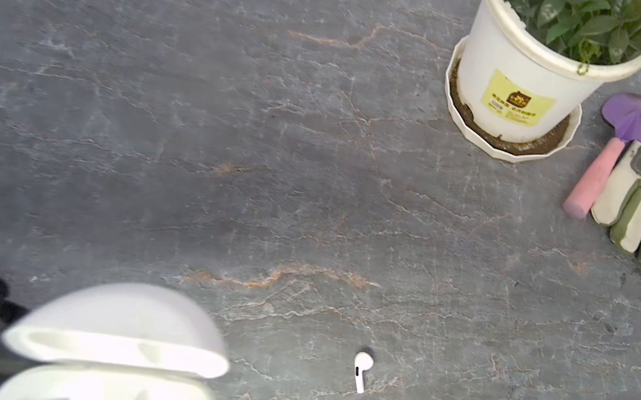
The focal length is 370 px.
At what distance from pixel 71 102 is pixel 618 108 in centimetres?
59.7

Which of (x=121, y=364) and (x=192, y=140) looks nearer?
(x=121, y=364)

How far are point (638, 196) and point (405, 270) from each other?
0.285m

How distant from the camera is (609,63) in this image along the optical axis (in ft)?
0.882

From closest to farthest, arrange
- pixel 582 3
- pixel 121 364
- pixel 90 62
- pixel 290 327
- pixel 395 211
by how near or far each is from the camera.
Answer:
pixel 121 364 < pixel 582 3 < pixel 290 327 < pixel 395 211 < pixel 90 62

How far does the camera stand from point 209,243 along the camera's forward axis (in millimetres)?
377

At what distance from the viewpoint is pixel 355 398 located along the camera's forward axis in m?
0.322

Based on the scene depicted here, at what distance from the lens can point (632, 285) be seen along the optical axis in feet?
1.112

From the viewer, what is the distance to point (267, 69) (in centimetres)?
44.0

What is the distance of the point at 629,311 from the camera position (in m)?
0.330

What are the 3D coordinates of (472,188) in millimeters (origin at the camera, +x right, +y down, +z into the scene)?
(166, -12, 384)

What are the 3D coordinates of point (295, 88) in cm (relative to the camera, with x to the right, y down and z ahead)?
(-2.2, -11.3, 43.1)

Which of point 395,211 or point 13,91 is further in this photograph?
point 13,91

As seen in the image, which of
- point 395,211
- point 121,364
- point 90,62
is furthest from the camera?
point 90,62

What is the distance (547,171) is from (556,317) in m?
0.156

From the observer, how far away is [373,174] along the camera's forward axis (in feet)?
1.291

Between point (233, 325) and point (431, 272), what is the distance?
0.189 metres

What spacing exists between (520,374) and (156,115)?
0.433 meters

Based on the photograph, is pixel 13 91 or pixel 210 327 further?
pixel 13 91

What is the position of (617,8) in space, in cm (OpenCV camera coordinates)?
(21.6, -13.2, 24.2)

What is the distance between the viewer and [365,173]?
0.394 m

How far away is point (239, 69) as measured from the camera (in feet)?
1.446

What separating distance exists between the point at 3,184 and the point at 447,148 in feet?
1.366
